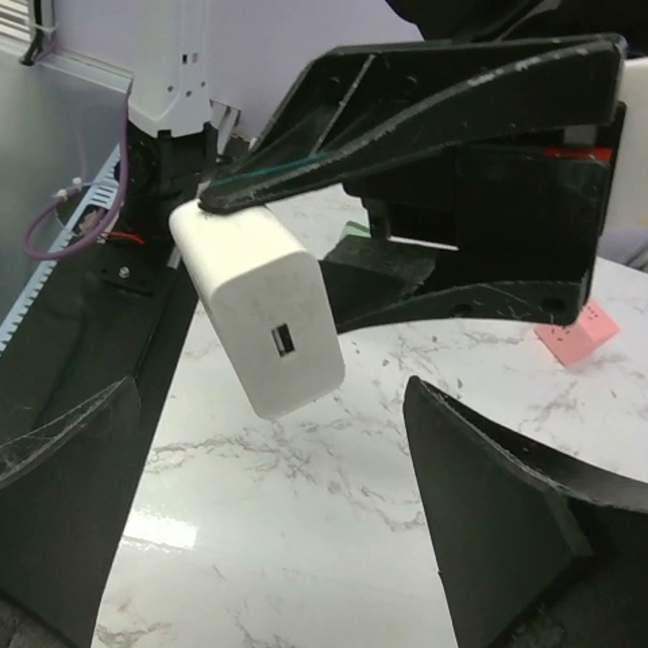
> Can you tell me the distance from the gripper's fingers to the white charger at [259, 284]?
34 mm away.
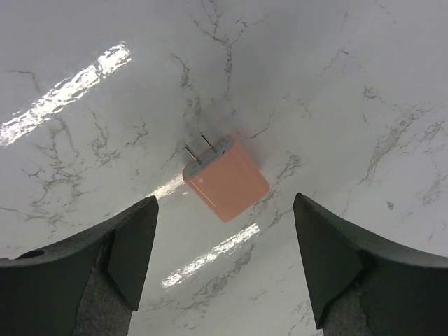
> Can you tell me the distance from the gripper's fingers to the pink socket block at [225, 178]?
26 mm away.
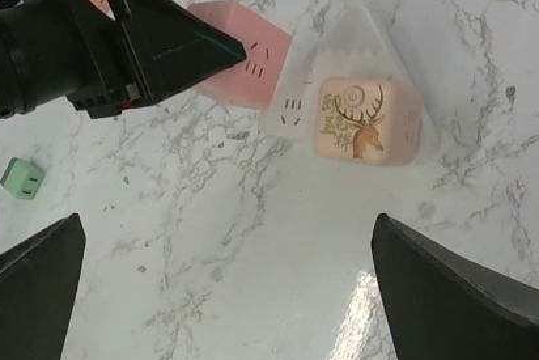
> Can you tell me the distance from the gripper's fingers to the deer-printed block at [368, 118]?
211 mm away.
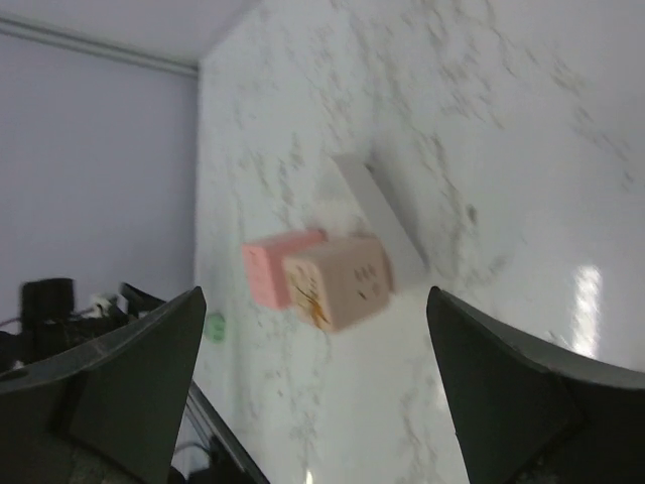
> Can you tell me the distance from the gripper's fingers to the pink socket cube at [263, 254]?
192 mm away.
